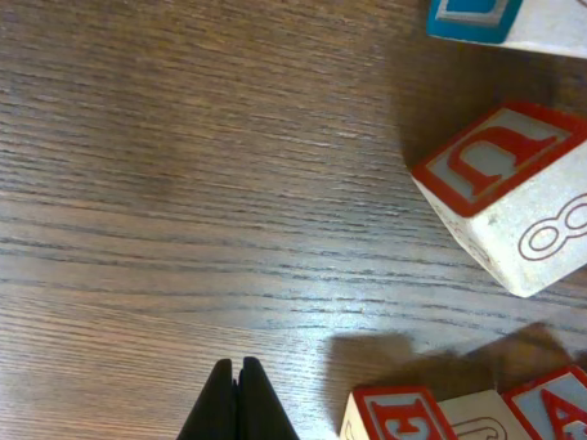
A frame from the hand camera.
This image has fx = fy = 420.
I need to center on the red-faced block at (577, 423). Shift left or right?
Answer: Right
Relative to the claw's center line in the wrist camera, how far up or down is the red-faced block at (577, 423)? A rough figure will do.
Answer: 5 centimetres down
